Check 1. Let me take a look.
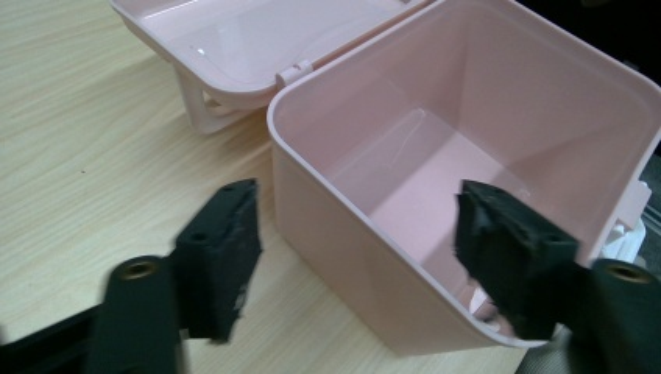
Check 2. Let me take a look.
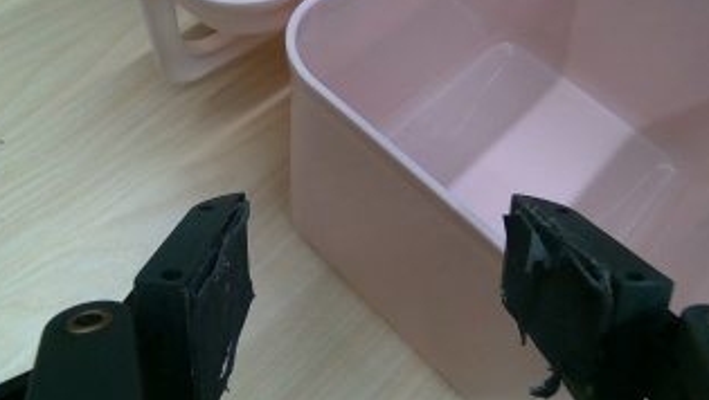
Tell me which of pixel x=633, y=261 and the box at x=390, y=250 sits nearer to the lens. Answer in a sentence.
I'd say pixel x=633, y=261.
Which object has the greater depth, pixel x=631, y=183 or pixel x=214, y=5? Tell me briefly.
Pixel x=631, y=183.
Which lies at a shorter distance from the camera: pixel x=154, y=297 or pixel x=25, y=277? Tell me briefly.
Pixel x=154, y=297, I think.
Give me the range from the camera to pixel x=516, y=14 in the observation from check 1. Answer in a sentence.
It's roughly 0.246 meters from the lens.
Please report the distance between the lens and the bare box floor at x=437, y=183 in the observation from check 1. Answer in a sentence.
I'd estimate 0.311 meters.
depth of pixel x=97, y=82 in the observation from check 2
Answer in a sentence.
The depth is 0.280 meters.
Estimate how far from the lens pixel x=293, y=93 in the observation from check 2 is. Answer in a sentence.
It's roughly 0.155 meters from the lens.
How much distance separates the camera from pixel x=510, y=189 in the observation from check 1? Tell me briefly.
0.316 meters or so.
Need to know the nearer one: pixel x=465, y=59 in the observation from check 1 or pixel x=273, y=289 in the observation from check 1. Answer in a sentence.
Pixel x=273, y=289 in the observation from check 1 is closer.
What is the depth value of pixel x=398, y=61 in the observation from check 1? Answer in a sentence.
It's roughly 0.248 meters from the lens.
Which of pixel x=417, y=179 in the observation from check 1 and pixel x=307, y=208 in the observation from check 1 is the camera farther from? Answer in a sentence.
Pixel x=417, y=179 in the observation from check 1 sits farther back.
